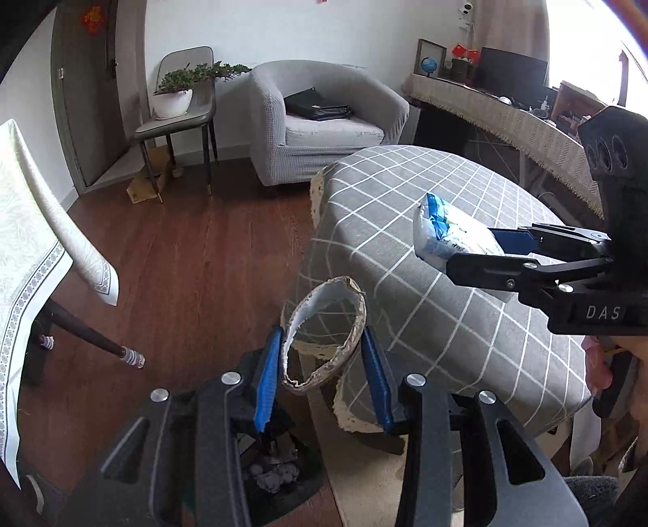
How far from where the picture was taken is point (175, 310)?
710 mm

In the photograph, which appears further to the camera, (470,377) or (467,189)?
(467,189)

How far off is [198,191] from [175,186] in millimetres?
213

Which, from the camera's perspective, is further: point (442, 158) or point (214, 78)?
point (214, 78)

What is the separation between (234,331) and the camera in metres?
0.689

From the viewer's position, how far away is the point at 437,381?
0.468 ft

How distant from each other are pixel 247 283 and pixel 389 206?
2.172 feet

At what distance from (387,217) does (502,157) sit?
5.243ft

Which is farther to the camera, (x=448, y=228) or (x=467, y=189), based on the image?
(x=467, y=189)

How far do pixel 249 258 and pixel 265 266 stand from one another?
7.1cm

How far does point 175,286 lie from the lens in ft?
2.536

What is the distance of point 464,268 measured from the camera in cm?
12.4

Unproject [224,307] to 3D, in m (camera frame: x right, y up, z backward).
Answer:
(-0.310, -0.121, -0.742)

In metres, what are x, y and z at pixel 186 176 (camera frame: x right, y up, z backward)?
(-0.849, 0.579, -1.324)

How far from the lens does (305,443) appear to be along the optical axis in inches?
19.43

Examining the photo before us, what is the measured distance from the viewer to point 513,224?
0.876 feet

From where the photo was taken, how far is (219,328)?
0.689 metres
